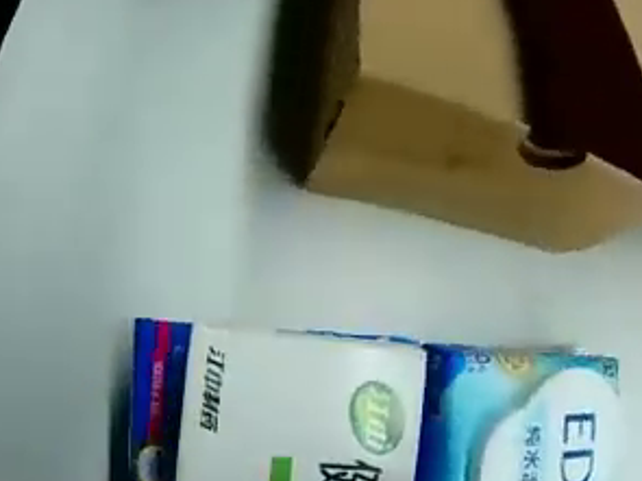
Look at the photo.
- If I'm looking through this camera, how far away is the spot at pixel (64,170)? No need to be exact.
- Approx. 20 cm.
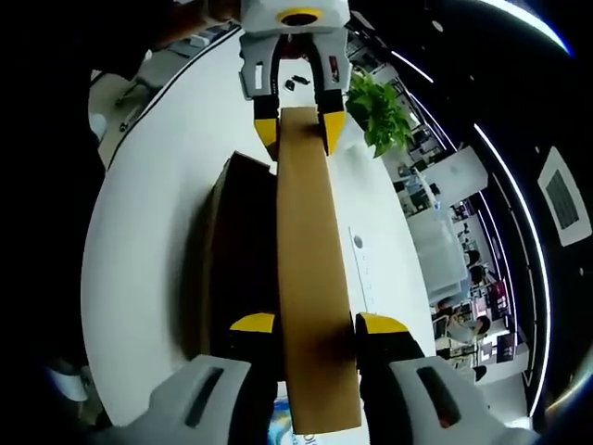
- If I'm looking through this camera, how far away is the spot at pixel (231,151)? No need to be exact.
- Approx. 36 cm.
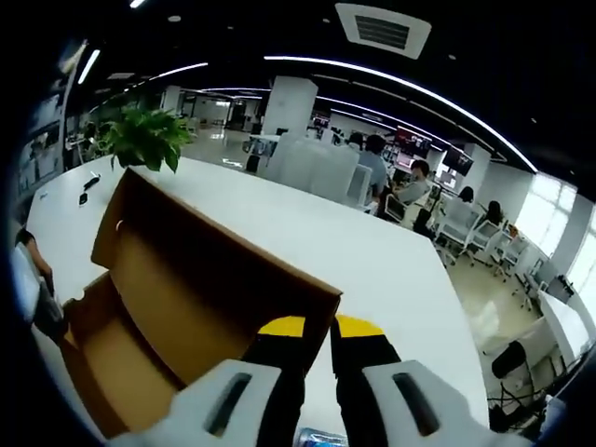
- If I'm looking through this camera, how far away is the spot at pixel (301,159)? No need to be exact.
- Approx. 102 cm.
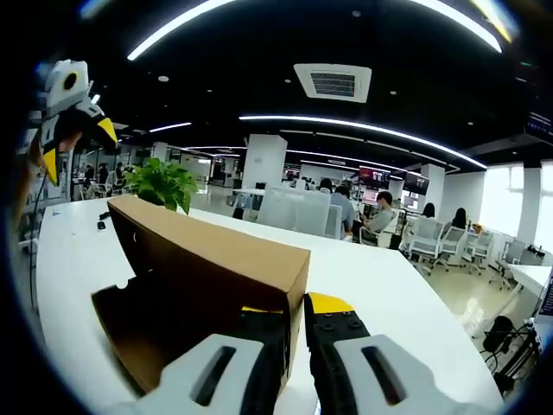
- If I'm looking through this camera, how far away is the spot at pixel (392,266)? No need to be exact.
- Approx. 68 cm.
